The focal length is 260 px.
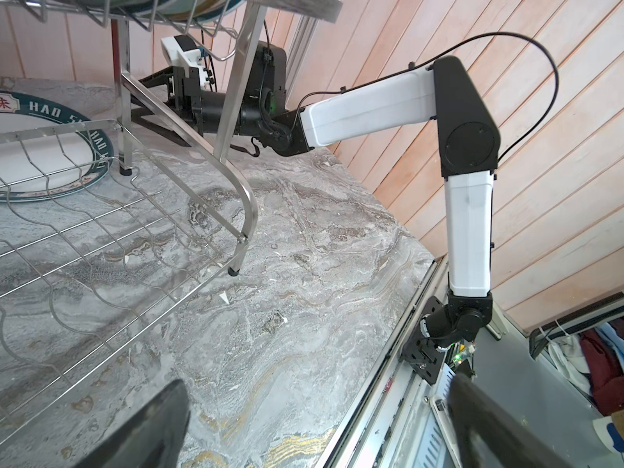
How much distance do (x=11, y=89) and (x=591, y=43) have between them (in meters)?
1.02

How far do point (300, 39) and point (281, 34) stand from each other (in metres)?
0.07

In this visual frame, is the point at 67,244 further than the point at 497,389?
No

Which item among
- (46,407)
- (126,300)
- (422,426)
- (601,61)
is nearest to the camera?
(46,407)

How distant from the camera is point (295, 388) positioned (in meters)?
0.34

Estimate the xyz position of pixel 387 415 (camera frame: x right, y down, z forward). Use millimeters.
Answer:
(112, 251, 378)

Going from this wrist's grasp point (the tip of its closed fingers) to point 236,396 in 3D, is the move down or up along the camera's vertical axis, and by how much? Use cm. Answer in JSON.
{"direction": "down", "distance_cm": 12.5}

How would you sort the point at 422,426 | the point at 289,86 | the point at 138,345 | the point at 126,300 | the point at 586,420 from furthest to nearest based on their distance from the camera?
1. the point at 289,86
2. the point at 586,420
3. the point at 422,426
4. the point at 126,300
5. the point at 138,345

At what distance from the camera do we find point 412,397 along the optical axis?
41.6 centimetres

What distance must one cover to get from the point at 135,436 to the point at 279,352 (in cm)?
31.0

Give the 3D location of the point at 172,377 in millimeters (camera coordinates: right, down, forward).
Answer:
(-154, 149, 289)

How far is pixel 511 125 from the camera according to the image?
60.9 cm

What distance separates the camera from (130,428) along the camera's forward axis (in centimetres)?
7.1

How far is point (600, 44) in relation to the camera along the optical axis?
500 mm

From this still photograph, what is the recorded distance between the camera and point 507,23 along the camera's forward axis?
565mm

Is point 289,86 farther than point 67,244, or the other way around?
point 289,86

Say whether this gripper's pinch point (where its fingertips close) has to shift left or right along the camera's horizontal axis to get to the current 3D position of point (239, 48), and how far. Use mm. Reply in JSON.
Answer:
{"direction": "left", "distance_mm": 65}

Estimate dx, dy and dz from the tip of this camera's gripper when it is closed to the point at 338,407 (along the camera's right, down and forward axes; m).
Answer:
(0.036, 0.169, 0.259)

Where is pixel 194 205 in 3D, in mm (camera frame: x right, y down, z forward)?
(-199, -44, 448)

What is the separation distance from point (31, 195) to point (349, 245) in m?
0.50

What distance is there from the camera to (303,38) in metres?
0.81

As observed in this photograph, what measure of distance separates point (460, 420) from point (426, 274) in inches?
24.48

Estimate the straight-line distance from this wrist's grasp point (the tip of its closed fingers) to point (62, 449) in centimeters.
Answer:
27.9

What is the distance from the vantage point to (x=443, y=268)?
702 millimetres

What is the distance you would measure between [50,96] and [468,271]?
2.352ft

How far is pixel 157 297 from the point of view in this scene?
33.3cm

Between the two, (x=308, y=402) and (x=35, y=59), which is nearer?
(x=308, y=402)
